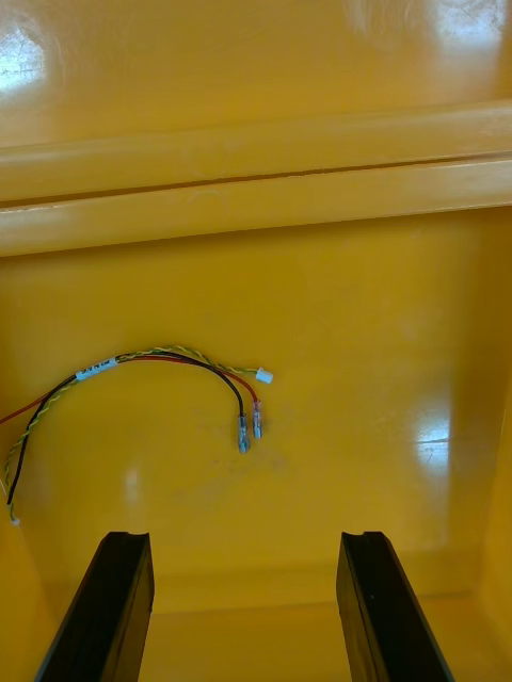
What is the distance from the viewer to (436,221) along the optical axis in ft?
0.661

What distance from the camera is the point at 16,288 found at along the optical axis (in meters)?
0.210

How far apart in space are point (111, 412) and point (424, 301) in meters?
0.180

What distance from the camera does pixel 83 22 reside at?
16.8cm

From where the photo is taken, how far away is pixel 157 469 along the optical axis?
25.3 cm

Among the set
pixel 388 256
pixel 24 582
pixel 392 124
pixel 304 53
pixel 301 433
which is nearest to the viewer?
pixel 392 124

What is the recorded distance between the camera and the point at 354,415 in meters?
0.241

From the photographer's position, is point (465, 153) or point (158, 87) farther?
point (158, 87)

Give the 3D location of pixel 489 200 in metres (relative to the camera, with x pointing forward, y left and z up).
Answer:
(0.136, -0.079, 0.046)

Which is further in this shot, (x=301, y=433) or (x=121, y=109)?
(x=301, y=433)

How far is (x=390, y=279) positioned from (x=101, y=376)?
0.528 ft

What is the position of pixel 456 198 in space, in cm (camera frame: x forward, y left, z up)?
(13.6, -6.8, 4.6)

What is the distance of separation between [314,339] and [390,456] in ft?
0.303

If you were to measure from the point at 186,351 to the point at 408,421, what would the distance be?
0.439 feet

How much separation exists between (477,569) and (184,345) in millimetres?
259

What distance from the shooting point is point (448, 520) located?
0.898ft

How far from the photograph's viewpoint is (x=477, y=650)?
0.882 ft

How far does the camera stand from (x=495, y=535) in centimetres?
26.8

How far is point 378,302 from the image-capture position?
8.50 inches

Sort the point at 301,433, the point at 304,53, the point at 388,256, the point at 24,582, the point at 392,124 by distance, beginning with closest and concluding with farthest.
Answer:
the point at 392,124 → the point at 304,53 → the point at 388,256 → the point at 301,433 → the point at 24,582

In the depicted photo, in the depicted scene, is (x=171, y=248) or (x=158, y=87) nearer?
(x=158, y=87)

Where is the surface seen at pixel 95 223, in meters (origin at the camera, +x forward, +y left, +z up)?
(0.138, 0.050, 0.039)

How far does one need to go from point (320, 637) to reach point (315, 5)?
0.359 meters
